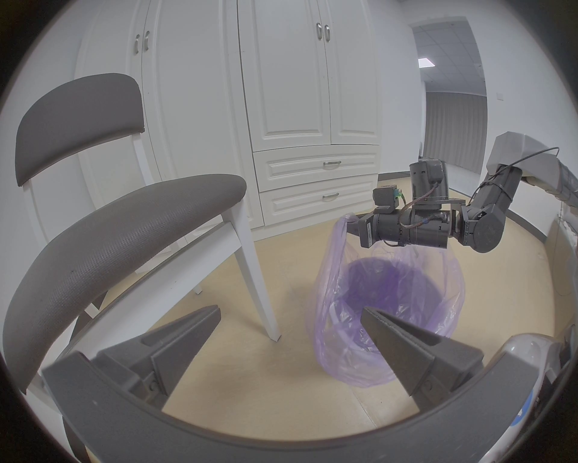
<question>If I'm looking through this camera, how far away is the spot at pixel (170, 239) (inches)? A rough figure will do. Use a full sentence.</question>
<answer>From the lens, the spot at pixel (170, 239) is about 4 inches away.</answer>
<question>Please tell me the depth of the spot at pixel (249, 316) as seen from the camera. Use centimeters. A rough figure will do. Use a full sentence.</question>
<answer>The distance from the camera to the spot at pixel (249, 316) is 47 centimeters.</answer>
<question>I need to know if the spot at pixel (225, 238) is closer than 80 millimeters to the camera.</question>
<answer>Nope.</answer>
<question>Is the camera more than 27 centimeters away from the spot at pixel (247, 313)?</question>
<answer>Yep.</answer>
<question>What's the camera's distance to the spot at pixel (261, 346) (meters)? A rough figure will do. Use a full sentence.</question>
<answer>Along the camera's viewing axis, the spot at pixel (261, 346) is 0.38 meters out.</answer>
